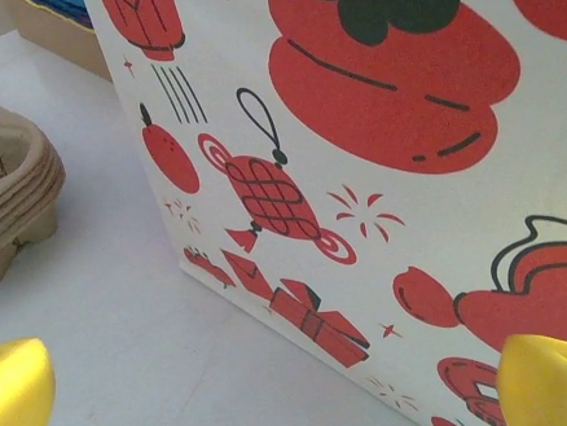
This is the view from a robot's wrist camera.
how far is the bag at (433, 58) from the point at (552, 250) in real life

2.2 in

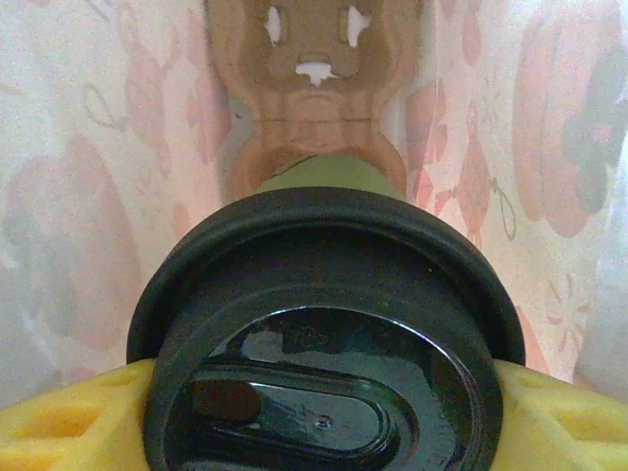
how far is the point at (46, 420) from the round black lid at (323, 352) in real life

1.9 in

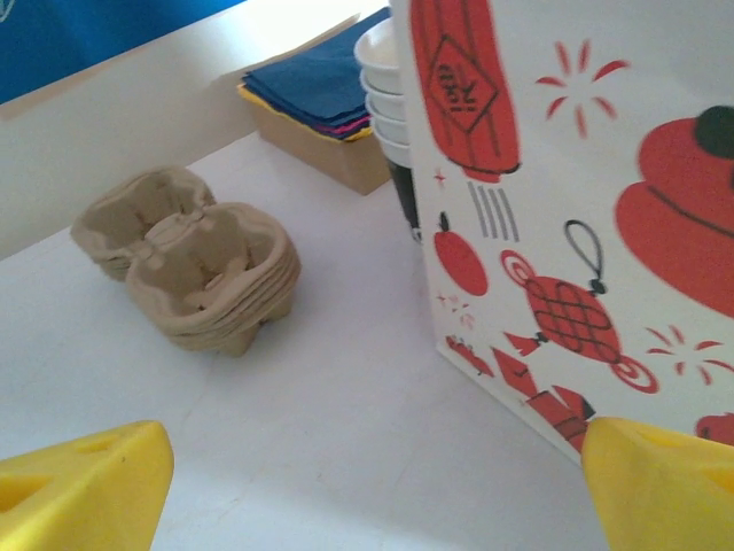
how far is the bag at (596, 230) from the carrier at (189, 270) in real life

11.4 in

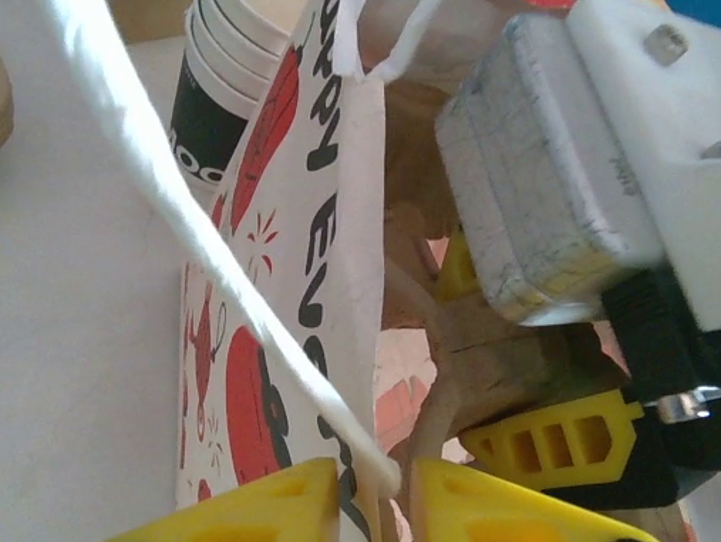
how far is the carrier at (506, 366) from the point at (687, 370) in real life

3.4 in

